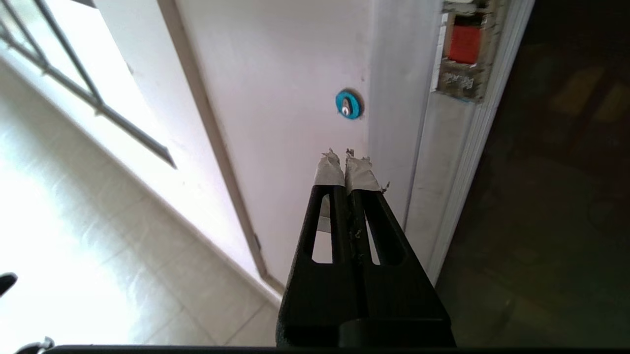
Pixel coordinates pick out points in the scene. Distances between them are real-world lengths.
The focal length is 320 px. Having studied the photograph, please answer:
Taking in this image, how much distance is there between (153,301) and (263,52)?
1.522 meters

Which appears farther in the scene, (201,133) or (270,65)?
(201,133)

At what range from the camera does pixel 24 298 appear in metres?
1.705

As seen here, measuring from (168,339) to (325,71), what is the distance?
4.884 ft

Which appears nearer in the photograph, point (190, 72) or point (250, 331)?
point (190, 72)

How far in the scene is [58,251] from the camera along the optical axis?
1.894 m

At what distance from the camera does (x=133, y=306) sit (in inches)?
62.62

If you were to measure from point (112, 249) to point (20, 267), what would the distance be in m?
0.536

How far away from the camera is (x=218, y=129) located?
2.768 ft

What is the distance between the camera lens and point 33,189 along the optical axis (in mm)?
2317

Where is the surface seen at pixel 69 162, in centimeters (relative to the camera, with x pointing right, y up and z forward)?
(-190.6, 12.8, 245.8)

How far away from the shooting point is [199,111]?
807mm

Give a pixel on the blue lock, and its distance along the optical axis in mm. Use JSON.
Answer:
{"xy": [348, 103], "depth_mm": 483}

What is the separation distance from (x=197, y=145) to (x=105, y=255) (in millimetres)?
1373

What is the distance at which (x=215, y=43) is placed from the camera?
2.045 feet

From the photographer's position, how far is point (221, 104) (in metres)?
0.753

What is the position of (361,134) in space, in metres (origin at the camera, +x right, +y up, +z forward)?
(0.074, 0.070, 0.504)

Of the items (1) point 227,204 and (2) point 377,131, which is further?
(1) point 227,204
